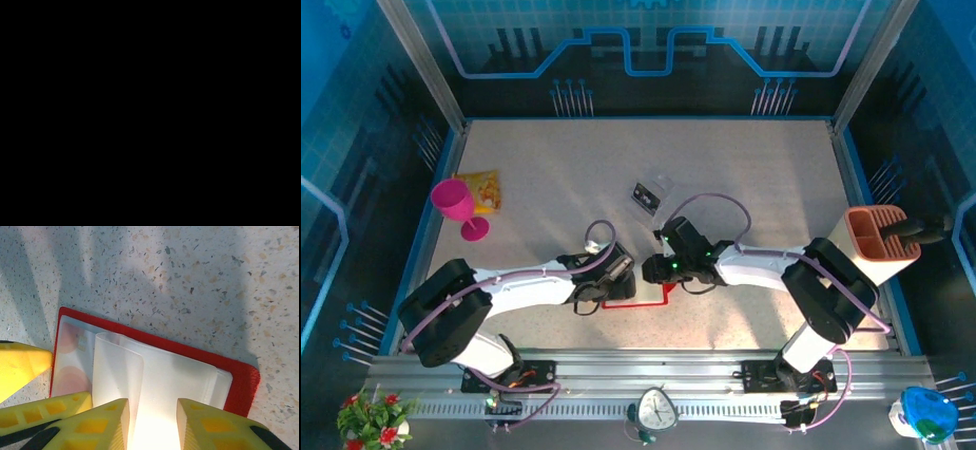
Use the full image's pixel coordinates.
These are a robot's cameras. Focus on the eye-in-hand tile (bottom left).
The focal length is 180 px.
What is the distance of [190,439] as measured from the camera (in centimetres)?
6.5

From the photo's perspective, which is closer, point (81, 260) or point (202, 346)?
point (202, 346)

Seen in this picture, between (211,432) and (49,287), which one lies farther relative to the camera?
(49,287)

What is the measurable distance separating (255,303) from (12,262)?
0.256m

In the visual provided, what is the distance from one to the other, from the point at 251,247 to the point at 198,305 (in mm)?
36

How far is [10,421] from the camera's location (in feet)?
0.287

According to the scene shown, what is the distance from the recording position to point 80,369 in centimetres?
14.2

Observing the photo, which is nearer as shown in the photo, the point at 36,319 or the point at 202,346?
the point at 202,346

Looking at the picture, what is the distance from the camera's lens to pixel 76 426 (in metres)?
0.066

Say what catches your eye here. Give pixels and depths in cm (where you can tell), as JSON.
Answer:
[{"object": "holder", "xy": [240, 380], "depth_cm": 9.0}, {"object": "clear leaf", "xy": [117, 371]}]

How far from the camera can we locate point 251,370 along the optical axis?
0.088 m

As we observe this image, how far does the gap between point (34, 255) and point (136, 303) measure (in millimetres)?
143

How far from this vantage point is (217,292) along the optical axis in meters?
0.096

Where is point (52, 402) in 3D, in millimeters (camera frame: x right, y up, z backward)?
(-56, -36, -104)

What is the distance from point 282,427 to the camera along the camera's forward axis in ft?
0.275

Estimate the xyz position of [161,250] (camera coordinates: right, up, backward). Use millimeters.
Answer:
(7, 55, -111)

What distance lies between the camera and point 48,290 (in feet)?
0.576

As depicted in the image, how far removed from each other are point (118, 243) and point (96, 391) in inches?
4.22
